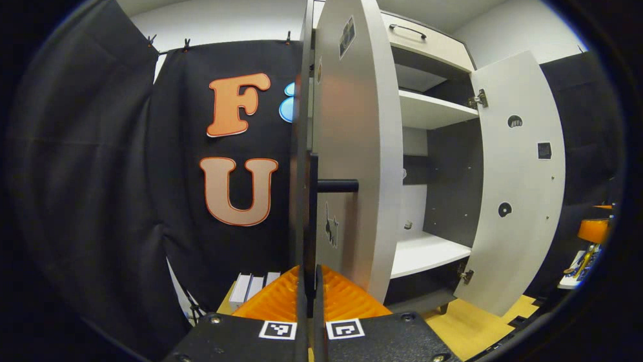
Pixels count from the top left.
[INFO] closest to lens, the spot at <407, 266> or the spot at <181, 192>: The spot at <407, 266>
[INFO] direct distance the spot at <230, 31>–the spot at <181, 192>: 38 inches
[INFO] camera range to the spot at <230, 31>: 29 inches
